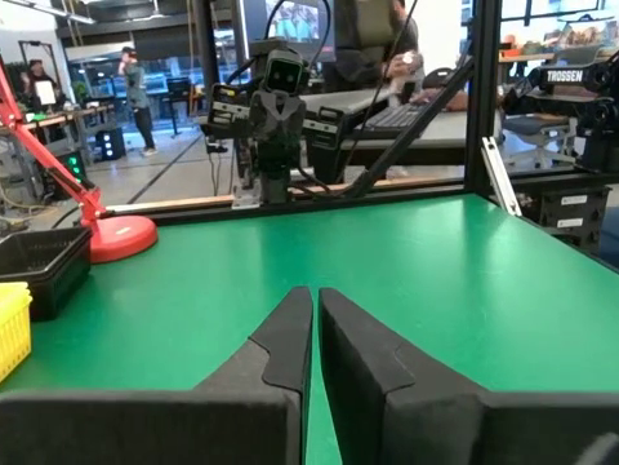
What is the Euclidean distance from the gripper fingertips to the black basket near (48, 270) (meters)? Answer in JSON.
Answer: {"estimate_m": 0.425}
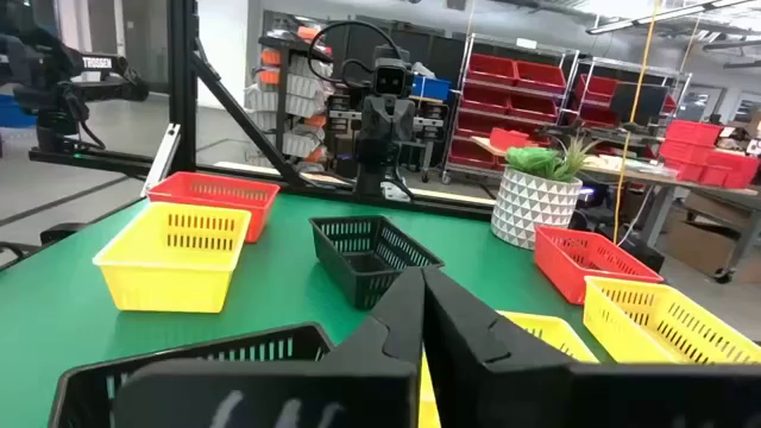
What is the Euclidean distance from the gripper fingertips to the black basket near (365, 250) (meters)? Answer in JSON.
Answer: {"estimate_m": 0.423}
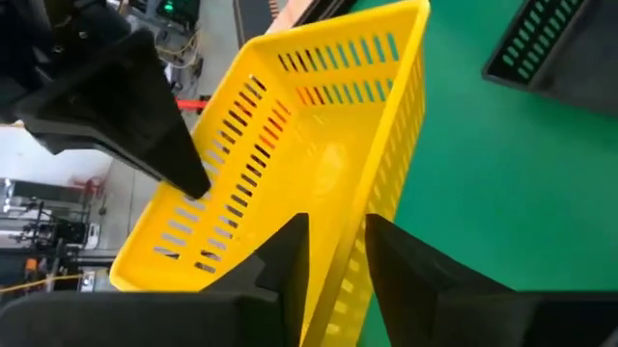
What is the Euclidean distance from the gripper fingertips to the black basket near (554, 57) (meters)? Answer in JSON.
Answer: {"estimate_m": 0.262}
